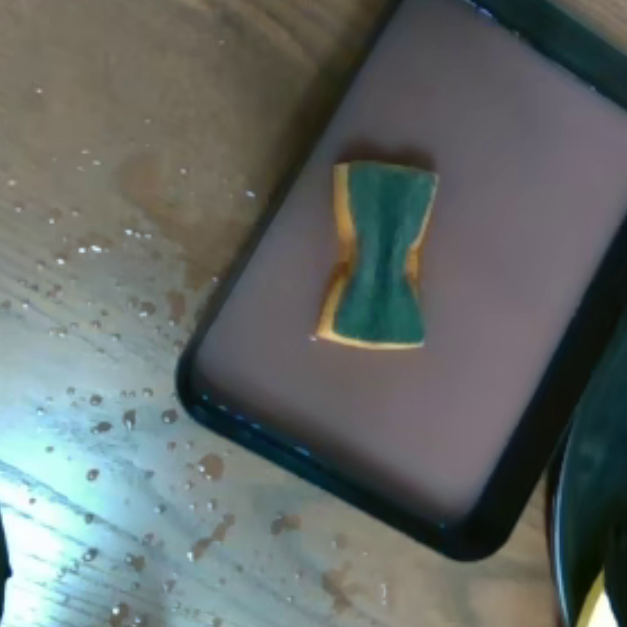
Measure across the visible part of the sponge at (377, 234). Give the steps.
True span ≈ 9.3 cm
Edges: (368, 348), (384, 164)
Apparent span = sqrt((384 - 368)^2 + (348 - 164)^2) = 185 px
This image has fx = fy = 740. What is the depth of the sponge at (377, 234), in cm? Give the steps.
Depth = focal length * true span / apparent span = 740 * 9.3 / 185 = 37.2 cm
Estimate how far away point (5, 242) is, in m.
0.362
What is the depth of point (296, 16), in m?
0.390
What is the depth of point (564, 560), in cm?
40.3
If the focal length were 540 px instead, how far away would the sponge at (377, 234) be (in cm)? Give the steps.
Depth = focal length * true span / apparent span = 540 * 9.3 / 185 = 27.1 cm
